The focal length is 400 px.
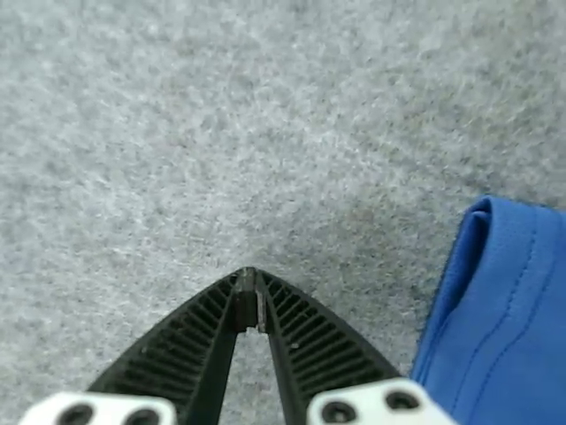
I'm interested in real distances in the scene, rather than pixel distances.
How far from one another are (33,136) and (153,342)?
74 millimetres

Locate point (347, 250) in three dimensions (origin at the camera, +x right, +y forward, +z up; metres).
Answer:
(0.023, 0.122, -0.012)

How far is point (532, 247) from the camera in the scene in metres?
0.105

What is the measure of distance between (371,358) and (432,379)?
0.183ft

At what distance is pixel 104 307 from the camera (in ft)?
0.433

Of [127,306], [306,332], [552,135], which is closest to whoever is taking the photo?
[306,332]

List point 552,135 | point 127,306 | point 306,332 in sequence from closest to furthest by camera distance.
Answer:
point 306,332, point 552,135, point 127,306

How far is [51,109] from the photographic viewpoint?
0.117m

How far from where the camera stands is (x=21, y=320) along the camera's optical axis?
135 millimetres

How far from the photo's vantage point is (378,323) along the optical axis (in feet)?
0.419

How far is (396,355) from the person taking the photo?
0.428 feet

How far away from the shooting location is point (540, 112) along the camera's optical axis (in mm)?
109

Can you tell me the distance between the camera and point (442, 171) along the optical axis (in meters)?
0.115

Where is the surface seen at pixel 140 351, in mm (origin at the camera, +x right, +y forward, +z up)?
(-28, 85, -30)

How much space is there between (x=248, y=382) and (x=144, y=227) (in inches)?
2.46

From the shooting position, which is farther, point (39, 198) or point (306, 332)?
point (39, 198)

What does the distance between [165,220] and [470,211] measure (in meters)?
0.089

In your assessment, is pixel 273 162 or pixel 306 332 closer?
pixel 306 332

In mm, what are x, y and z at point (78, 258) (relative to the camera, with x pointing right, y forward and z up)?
(-61, 128, -15)

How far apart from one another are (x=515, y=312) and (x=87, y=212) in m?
0.125

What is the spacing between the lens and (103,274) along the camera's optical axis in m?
0.129

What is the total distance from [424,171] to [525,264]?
0.035 metres

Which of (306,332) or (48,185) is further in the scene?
(48,185)
